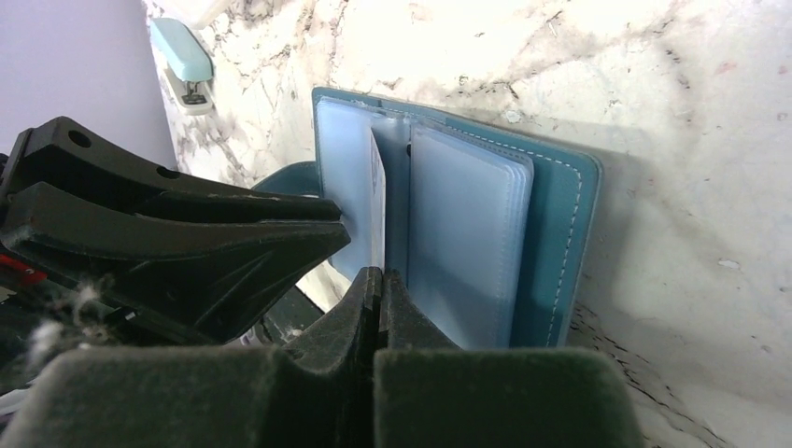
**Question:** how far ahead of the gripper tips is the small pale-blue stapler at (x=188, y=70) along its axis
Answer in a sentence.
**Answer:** Along the tool axis, the small pale-blue stapler at (x=188, y=70) sits beyond the tool tip by 23.9cm.

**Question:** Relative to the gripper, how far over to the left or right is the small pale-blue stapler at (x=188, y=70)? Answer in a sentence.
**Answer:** Compared with the fingertips, the small pale-blue stapler at (x=188, y=70) sits off to the side by 17.2cm left.

